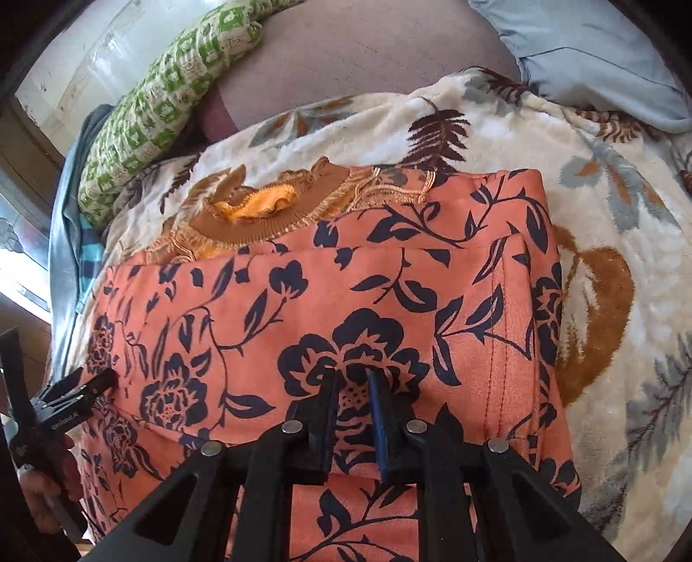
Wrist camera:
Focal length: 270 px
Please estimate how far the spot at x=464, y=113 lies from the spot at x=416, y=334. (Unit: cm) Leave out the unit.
23.7
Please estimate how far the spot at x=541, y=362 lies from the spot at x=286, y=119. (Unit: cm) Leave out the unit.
36.1
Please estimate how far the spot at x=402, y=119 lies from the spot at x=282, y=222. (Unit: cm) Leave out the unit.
16.0
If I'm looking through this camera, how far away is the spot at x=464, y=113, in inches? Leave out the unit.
7.9
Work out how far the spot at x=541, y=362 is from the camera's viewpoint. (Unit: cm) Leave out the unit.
9.7
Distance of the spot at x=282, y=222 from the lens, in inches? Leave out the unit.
7.8
